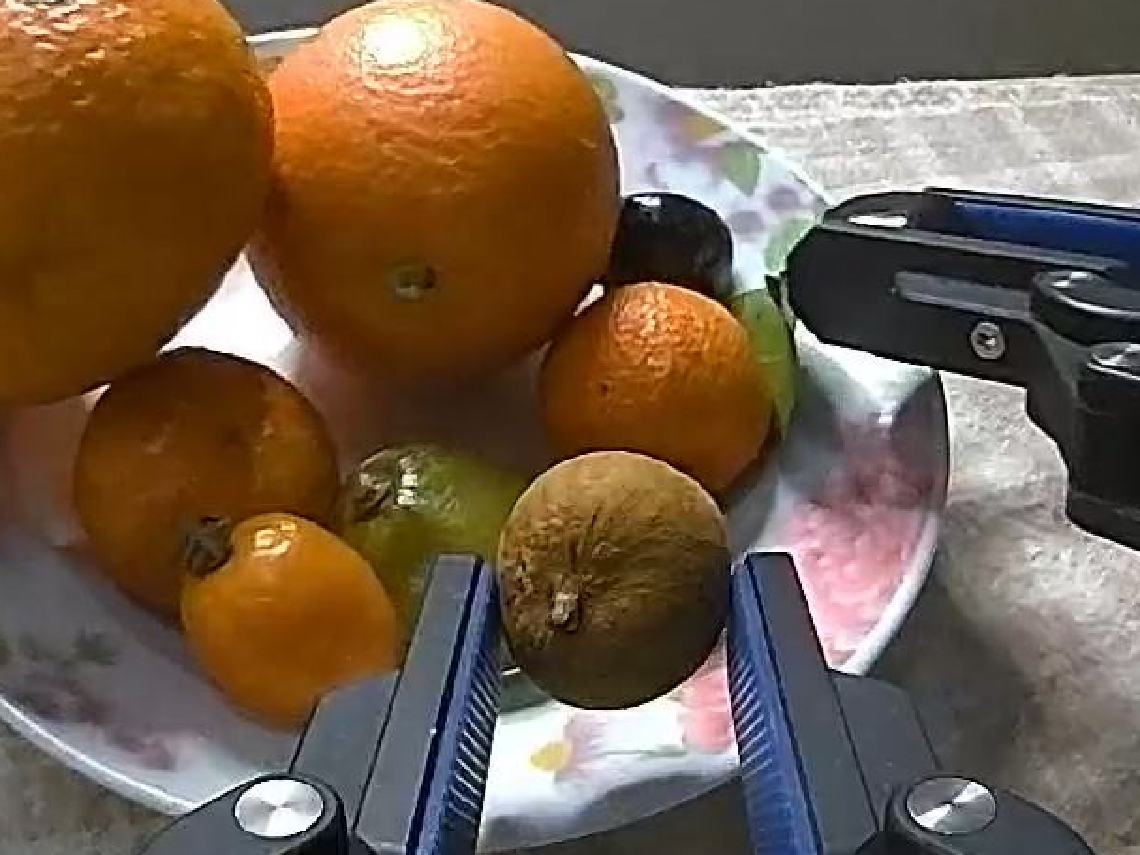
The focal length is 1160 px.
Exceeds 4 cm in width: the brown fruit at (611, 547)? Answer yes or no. no
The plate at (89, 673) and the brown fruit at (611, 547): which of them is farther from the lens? the plate
